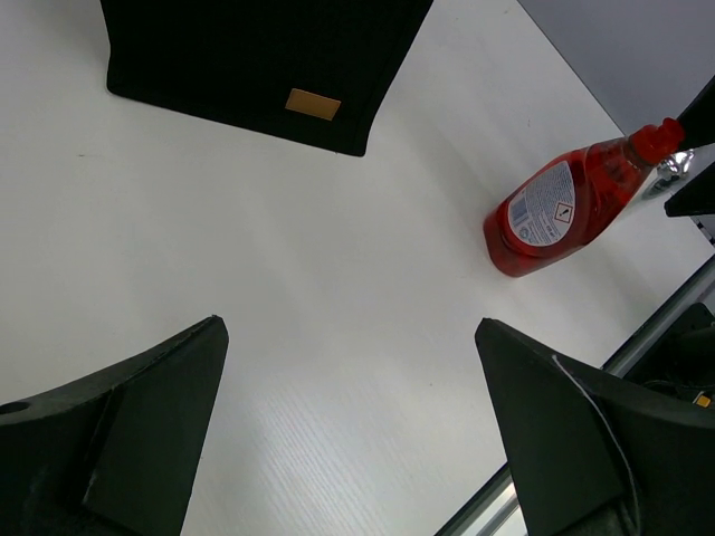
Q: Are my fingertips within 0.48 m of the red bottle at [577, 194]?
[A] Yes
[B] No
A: A
